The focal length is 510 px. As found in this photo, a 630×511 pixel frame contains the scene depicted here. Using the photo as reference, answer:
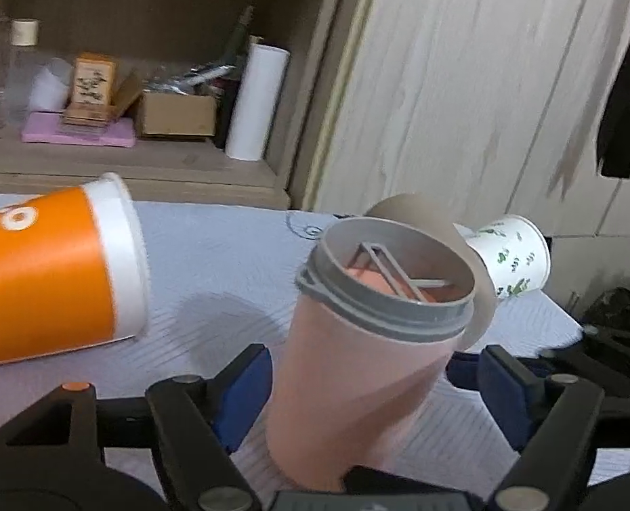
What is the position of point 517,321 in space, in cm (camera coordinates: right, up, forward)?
(16.1, -5.4, 38.0)

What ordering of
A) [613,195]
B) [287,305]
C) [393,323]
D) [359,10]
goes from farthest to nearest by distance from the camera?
[613,195]
[359,10]
[287,305]
[393,323]

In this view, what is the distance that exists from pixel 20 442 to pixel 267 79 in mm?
694

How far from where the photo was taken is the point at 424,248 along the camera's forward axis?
0.19m

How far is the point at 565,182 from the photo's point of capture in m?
0.89

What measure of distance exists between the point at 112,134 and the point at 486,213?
0.63 meters

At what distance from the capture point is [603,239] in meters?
1.08

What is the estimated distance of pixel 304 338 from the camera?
172mm

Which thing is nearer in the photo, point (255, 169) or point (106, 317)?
point (106, 317)

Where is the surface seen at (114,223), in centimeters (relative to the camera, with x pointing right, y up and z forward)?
(-8.9, 1.4, 21.2)

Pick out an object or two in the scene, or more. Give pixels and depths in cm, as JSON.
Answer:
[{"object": "orange cup", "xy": [5, 279], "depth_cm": 18.5}, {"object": "white patterned paper cup", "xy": [510, 256], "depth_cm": 37.0}]

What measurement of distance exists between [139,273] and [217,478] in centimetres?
16.4

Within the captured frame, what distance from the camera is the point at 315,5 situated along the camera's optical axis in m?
0.64

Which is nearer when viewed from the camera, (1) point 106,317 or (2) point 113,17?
(1) point 106,317

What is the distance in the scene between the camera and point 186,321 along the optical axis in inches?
11.27

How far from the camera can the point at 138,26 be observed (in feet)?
2.54

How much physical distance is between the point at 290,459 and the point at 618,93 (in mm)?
818

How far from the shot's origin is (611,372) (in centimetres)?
17.0
